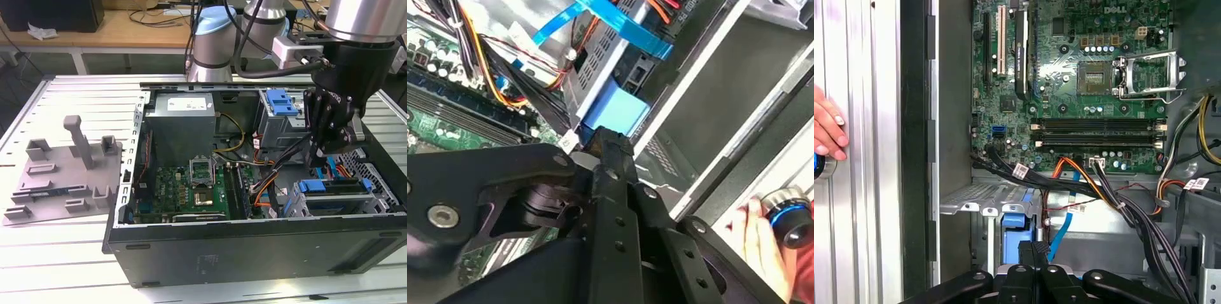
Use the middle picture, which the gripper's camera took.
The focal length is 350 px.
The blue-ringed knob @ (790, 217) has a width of five centimetres.
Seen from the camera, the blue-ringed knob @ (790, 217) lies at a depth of forty-two centimetres.
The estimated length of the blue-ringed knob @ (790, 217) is eight centimetres.
